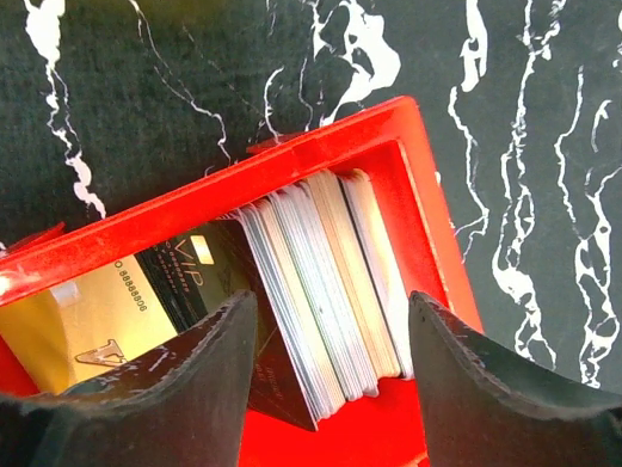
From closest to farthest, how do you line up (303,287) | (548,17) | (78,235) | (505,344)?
(78,235) < (303,287) < (548,17) < (505,344)

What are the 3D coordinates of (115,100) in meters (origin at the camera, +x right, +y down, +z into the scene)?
(-0.075, -0.051, 0.185)

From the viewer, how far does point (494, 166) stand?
23.2 centimetres

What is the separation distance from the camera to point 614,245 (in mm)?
261

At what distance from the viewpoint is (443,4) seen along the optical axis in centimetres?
21.2

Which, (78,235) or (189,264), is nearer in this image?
(78,235)

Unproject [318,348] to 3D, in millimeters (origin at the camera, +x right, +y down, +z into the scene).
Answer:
(3, 42, 170)

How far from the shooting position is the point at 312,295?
6.57 inches

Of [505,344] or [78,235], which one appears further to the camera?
[505,344]

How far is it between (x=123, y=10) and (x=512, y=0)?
0.571 feet

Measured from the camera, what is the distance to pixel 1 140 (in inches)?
7.01

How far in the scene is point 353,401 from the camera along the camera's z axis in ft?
0.613

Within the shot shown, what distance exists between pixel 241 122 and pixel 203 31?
0.123 ft

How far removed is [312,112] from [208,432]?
0.146 meters

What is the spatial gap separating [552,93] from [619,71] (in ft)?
0.149

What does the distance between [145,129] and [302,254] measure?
0.083 m

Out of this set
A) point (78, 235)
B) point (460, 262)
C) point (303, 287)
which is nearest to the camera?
point (78, 235)

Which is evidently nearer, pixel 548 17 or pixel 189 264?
pixel 189 264

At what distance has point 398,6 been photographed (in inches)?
8.14

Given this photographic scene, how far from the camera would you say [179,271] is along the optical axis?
0.605 feet

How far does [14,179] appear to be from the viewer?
0.594ft

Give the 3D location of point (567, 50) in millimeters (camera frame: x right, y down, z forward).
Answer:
(131, -93, 232)
